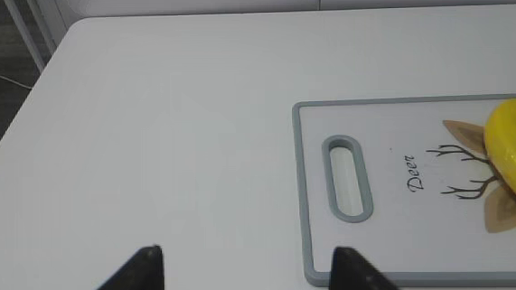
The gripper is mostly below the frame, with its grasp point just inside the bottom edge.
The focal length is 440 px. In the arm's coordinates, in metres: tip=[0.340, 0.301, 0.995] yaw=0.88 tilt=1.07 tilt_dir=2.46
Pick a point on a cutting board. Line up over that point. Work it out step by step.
Cutting board: pixel (398, 231)
Going straight down, the gripper lands: below the picture
Gap right in the picture ≈ 0.135 m
Gap up in the picture ≈ 0.161 m
Picture right, in the arm's axes = (cos(yaw), sin(yaw)) = (cos(0.88), sin(0.88)) = (0.637, 0.771)
Picture up, in the arm's axes = (-sin(yaw), cos(yaw)) = (-0.771, 0.637)
Move = gap right * picture right + gap up * picture up = 0.135 * (0.637, 0.771) + 0.161 * (-0.771, 0.637) = (-0.038, 0.207) m
New position = tip + move = (0.340, 0.301) + (-0.038, 0.207) = (0.302, 0.508) m
Length of the move = sqrt((-0.038)^2 + 0.207^2) = 0.210 m
Lined up to begin with (within 0.02 m)? 0.210 >= 0.02, so no
